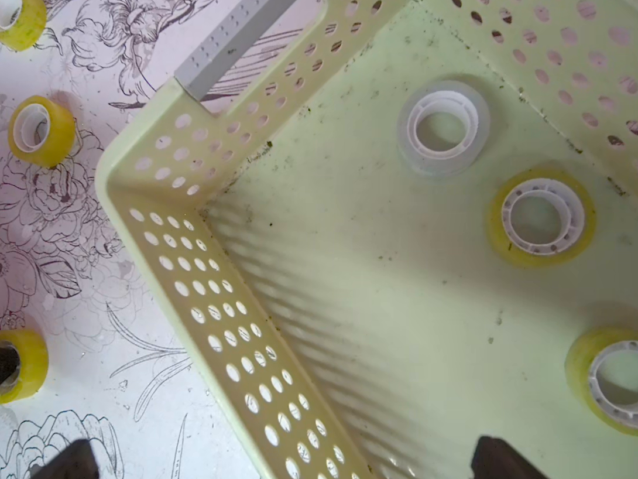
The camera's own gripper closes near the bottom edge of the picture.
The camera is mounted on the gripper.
From the fingertips, the distance to the storage box at (196, 272) comes to 13.4 centimetres.
